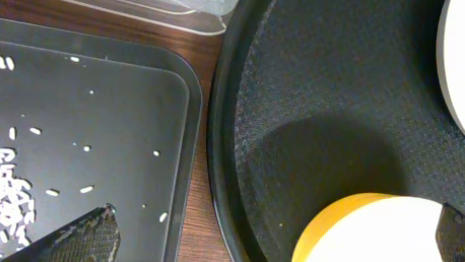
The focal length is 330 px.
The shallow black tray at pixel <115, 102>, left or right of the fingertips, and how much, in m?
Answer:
0.095m to the left
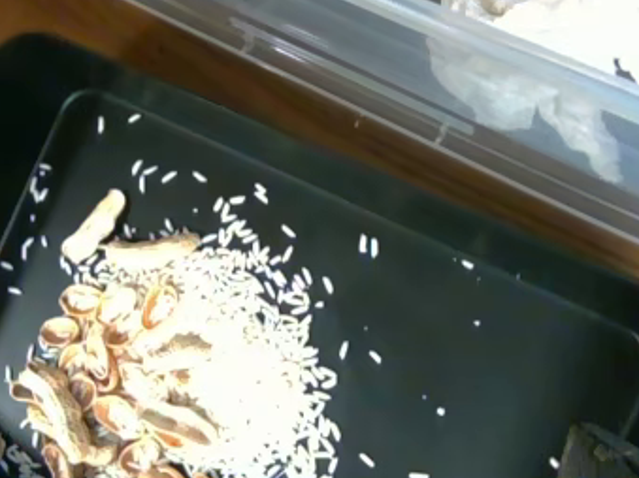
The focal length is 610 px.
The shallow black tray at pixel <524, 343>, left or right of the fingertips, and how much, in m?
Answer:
0.086m to the right
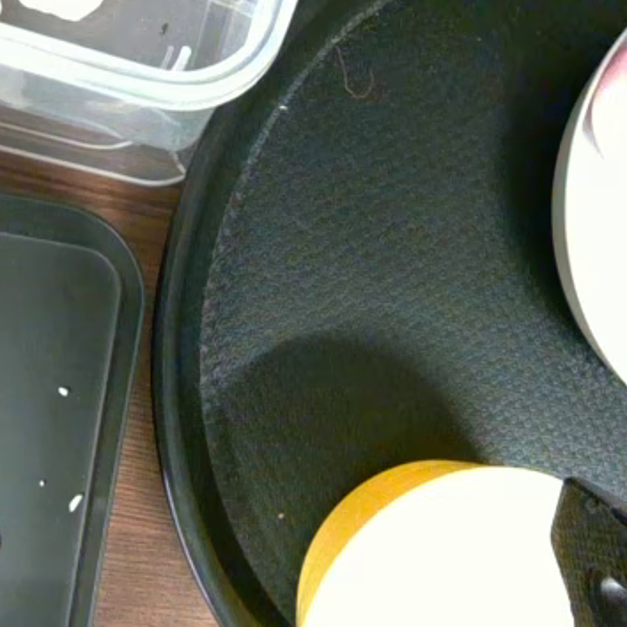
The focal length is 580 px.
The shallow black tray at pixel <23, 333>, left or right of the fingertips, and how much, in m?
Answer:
0.085m to the left
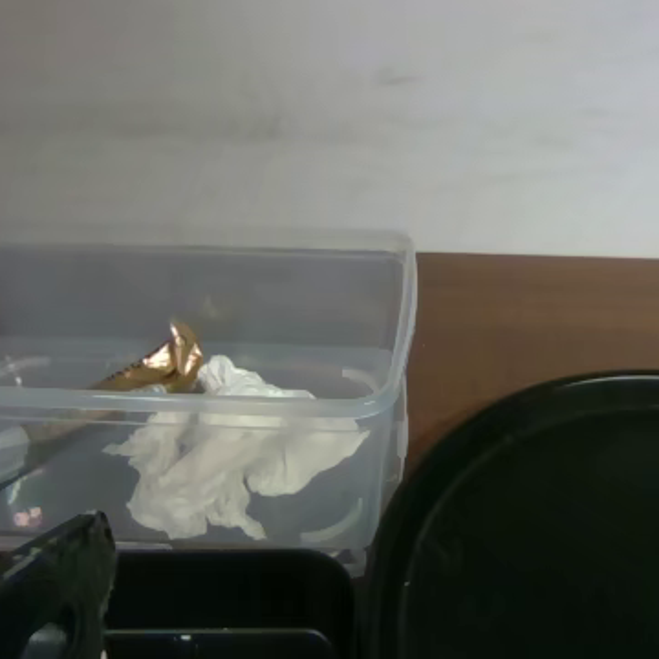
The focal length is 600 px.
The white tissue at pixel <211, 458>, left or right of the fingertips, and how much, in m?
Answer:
0.102m to the left
